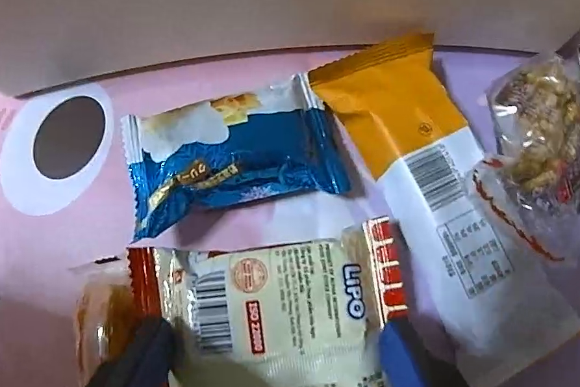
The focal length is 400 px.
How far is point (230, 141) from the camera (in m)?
0.126
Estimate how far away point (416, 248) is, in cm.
12.7
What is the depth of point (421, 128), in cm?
12.4
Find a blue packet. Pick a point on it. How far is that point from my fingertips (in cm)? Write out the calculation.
Where the fingertips would meet: at (280, 328), depth ≈ 12.9 cm
Blue packet: at (247, 147), depth ≈ 12.6 cm
Ahead = object depth − fingertip depth = 12.6 − 12.9 = -0.3 cm
Right of the fingertips ≈ -1.0 cm
Down from the fingertips ≈ -5.9 cm
Straight-line distance = √(ahead² + right² + down²) = √((-0.3)² + (-1.0)² + (-5.9)²) = 6.0 cm
